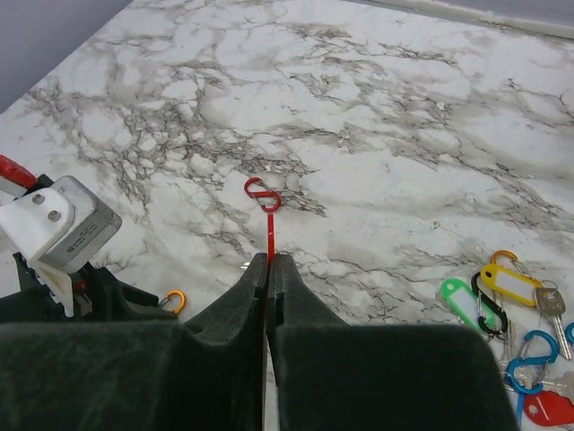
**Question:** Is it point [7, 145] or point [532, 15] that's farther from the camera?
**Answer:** point [7, 145]

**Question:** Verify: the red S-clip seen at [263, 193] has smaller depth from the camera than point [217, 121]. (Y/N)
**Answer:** Y

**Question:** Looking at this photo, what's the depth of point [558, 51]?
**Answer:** 39.9cm

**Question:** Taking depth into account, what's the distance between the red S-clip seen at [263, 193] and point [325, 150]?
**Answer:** 8.5cm

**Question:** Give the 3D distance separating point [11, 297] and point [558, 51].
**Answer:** 56.6cm

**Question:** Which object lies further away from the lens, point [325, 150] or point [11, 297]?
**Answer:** point [325, 150]

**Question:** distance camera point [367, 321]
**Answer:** 29.7cm

